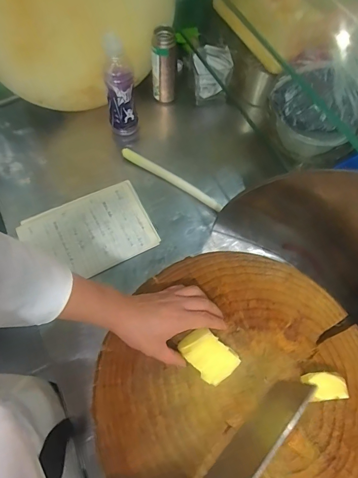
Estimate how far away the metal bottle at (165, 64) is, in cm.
83.1
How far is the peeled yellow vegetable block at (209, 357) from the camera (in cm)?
49.0
